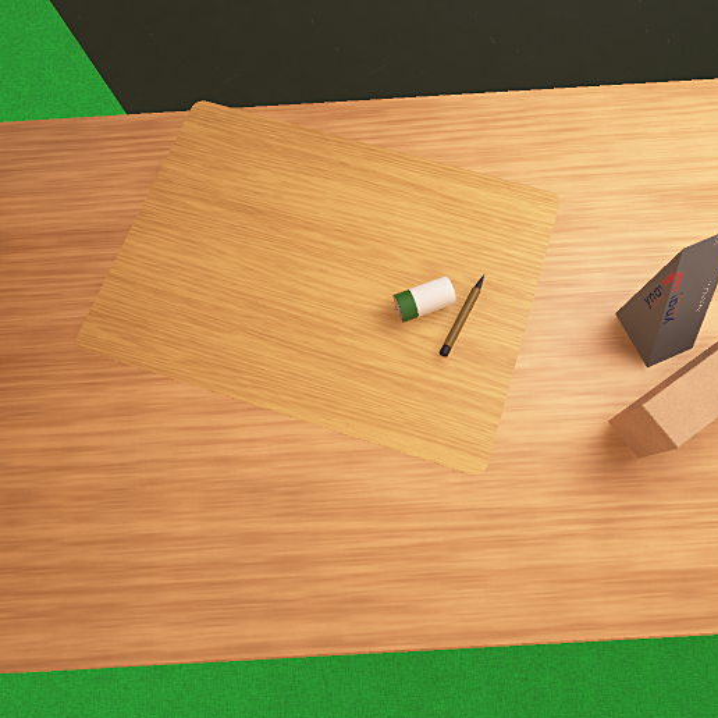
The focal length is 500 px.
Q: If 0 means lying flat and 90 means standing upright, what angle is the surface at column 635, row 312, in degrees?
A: About 90°
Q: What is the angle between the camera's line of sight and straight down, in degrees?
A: About 18°
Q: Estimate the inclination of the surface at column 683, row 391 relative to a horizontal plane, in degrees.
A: About 0°
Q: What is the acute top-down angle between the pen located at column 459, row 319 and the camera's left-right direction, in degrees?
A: About 62°
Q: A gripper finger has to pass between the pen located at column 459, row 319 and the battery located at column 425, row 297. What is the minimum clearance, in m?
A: About 0.008 m
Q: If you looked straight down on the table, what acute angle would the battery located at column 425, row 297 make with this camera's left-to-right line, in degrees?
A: About 20°
